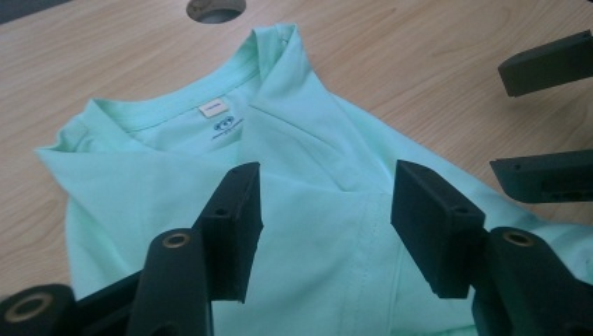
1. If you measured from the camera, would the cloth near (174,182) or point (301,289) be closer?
Point (301,289) is the nearer one.
